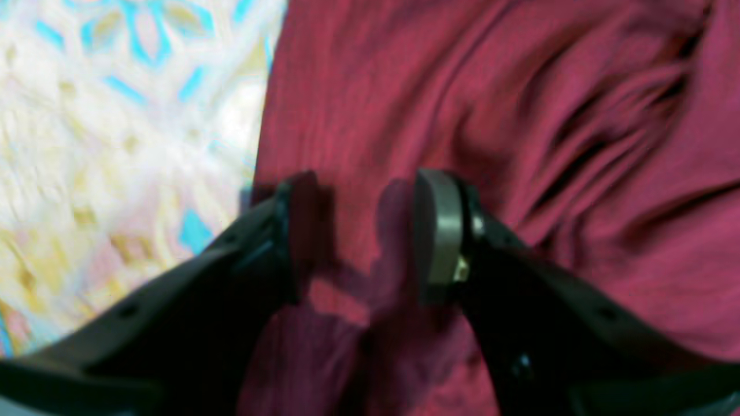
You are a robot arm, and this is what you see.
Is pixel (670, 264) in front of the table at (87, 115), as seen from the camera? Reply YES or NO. NO
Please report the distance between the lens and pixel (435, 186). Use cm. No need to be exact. 9 centimetres
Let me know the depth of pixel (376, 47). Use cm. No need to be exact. 13 centimetres
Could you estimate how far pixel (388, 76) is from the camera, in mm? 129 millimetres
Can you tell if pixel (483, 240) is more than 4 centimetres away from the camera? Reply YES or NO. YES
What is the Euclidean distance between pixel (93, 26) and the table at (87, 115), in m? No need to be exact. 0.03 metres
